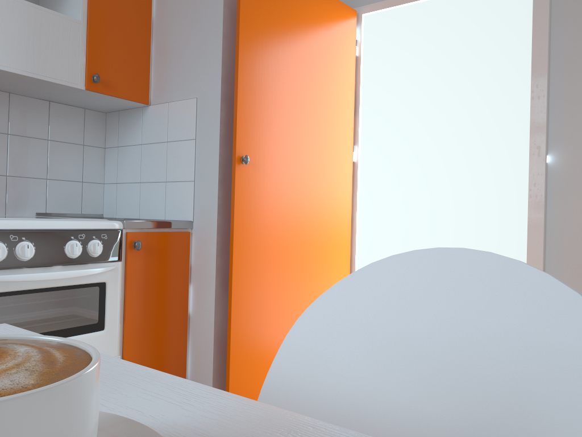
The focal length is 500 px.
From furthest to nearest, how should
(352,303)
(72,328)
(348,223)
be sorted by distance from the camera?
(348,223), (72,328), (352,303)

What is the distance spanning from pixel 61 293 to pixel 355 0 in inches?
85.4

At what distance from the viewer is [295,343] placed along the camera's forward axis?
0.57 m

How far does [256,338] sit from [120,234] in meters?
0.74

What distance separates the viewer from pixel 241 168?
83.2 inches

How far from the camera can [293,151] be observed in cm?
236

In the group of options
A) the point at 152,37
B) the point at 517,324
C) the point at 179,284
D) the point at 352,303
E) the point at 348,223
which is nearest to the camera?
the point at 517,324

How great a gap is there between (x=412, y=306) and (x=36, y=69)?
6.48ft

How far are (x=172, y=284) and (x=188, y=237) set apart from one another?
22 cm

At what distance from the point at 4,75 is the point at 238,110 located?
92 centimetres

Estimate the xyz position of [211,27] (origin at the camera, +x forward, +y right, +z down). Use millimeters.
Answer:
(2204, -281, -810)

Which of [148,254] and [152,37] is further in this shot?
[152,37]

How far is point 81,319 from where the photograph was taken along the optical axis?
1.82m

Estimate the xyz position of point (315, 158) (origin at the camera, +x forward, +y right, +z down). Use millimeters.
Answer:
(2488, 194, -268)

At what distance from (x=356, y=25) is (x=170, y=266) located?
164cm

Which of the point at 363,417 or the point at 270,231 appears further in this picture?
the point at 270,231

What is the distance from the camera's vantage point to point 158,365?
2101 mm

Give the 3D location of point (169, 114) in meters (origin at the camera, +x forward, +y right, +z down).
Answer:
(2.35, -0.50, -0.46)

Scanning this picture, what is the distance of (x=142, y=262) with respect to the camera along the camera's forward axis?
202cm

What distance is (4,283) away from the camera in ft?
5.23

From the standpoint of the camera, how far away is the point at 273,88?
225cm

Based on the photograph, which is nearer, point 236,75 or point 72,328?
point 72,328

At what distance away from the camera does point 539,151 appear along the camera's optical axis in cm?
222
